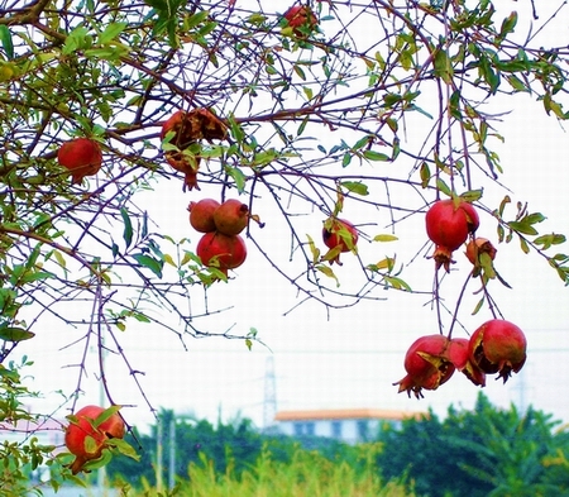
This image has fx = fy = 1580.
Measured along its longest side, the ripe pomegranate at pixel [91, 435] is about 0.09 m.
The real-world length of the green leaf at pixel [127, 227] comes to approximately 0.05 m.
